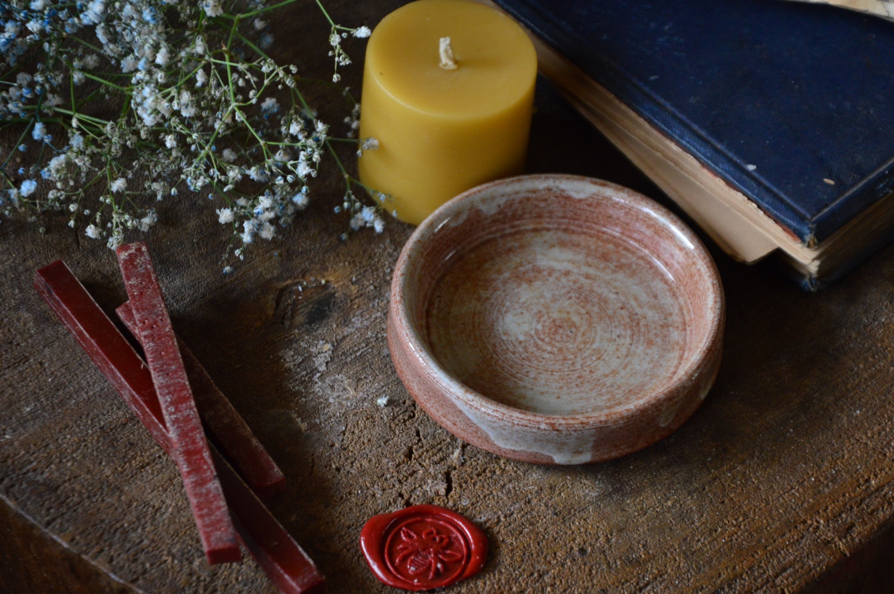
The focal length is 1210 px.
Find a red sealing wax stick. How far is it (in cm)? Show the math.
Location: (177, 406)
Opposite edges: (129, 245), (225, 561)
Size in the image = sqrt((225 - 129)^2 + (561 - 245)^2) = 330 px
Real size: about 8.5 cm
Distance = focal length * real size / size in the image = 1210 * 8.5 / 330 = 31.2 cm
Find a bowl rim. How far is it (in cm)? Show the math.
Location: (541, 417)
Opposite edges: (391, 297), (723, 321)
Size in the image = sqrt((723 - 391)^2 + (321 - 297)^2) = 333 px
Real size: about 8.9 cm
Distance = focal length * real size / size in the image = 1210 * 8.9 / 333 = 32.3 cm
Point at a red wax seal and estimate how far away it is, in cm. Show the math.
Location: (423, 547)
Opposite edges: (360, 545), (486, 549)
Size in the image = sqrt((486 - 360)^2 + (549 - 545)^2) = 126 px
Real size: about 3.3 cm
Distance = focal length * real size / size in the image = 1210 * 3.3 / 126 = 31.7 cm
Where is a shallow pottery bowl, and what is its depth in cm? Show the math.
Location: (557, 320)
Opposite edges: (391, 303), (720, 333)
Size in the image = sqrt((720 - 391)^2 + (333 - 303)^2) = 330 px
Real size: about 9.6 cm
Distance = focal length * real size / size in the image = 1210 * 9.6 / 330 = 35.2 cm
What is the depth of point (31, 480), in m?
0.319
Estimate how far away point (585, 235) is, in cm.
37.3
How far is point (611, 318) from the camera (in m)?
0.355
